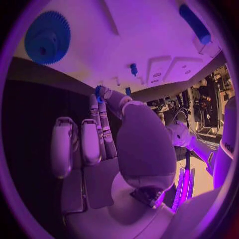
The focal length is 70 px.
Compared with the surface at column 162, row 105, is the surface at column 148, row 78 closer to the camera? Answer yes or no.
Yes
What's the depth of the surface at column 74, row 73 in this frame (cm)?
10.9
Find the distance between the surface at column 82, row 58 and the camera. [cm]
8.4
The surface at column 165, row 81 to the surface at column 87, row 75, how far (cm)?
26.9
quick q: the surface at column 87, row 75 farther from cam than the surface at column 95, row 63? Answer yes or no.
Yes
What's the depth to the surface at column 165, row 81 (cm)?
21.0
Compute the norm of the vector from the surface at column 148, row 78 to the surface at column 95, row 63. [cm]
15.4
